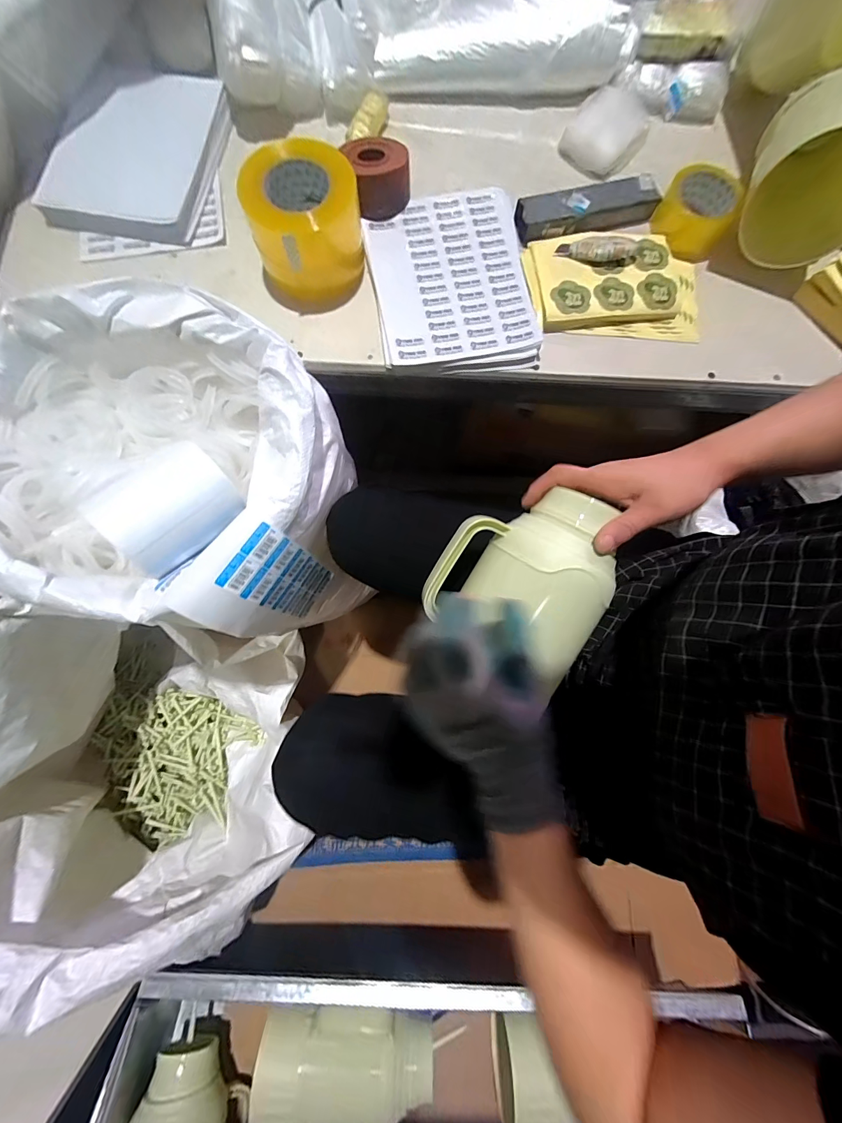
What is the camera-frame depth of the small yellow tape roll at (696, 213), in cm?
52.7
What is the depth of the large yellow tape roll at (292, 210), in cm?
47.3
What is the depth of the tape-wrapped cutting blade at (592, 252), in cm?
51.0
